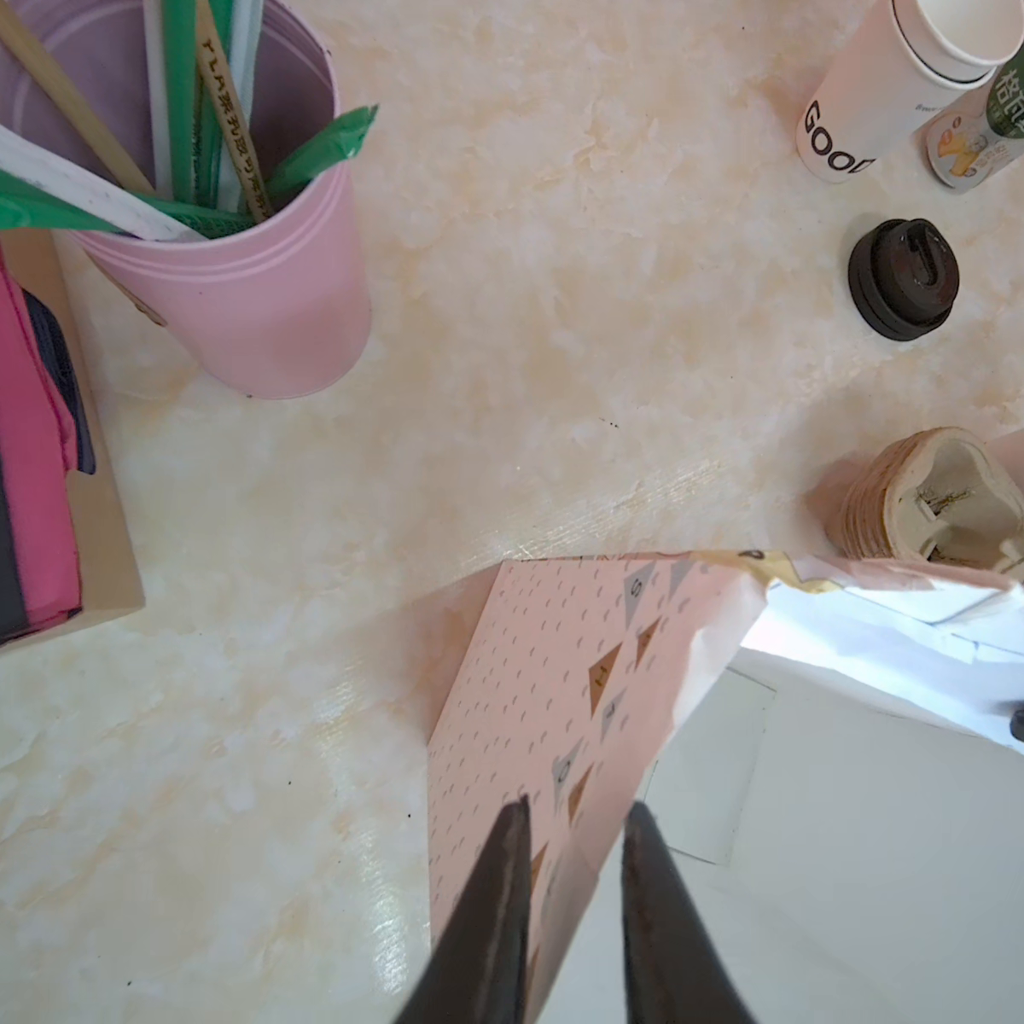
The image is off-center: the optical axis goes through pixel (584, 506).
From the gripper camera's point of view, where exactly is the loose black lid? Please answer with x, y, z in m using the axes x right, y down, z forward. (0.251, -0.156, 0.435)
